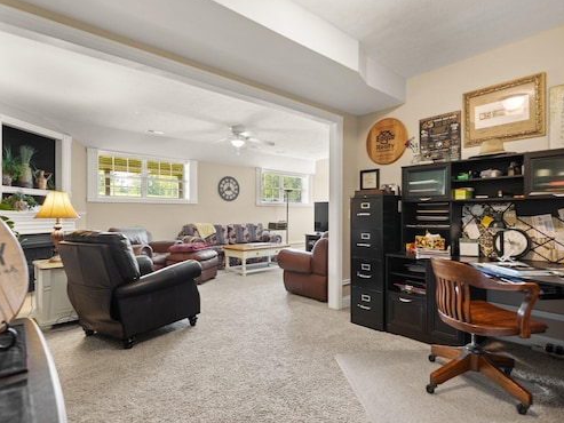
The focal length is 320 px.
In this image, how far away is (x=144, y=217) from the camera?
638cm

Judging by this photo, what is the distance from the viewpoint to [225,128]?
5608mm

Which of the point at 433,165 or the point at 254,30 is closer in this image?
the point at 254,30

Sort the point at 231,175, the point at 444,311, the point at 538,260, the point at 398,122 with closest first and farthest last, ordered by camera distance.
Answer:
1. the point at 444,311
2. the point at 538,260
3. the point at 398,122
4. the point at 231,175

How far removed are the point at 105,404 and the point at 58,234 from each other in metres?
2.07

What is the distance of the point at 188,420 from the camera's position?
1.73m

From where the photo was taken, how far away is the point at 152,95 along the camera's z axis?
4.11 meters

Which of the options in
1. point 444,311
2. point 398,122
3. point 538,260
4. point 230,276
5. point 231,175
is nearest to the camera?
point 444,311

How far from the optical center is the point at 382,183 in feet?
12.1

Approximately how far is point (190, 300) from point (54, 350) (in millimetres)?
1126

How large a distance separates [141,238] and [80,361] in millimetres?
3527

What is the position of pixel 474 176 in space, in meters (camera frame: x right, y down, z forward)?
(1.77, -0.32, 2.85)

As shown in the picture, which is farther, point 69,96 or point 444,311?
point 69,96

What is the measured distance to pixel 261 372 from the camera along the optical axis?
7.36 ft

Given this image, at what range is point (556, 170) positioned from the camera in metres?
2.32

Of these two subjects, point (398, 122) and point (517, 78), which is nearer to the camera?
point (517, 78)

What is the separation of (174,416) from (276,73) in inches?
106

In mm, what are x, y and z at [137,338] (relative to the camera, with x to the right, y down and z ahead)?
(-1308, 1166, 2898)

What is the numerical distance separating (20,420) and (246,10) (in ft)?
7.24

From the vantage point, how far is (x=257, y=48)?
7.92 ft

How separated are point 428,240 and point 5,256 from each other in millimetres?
3059

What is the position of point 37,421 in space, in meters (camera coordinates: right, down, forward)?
(-0.41, 0.35, 0.53)

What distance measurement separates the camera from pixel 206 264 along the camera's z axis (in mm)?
5271
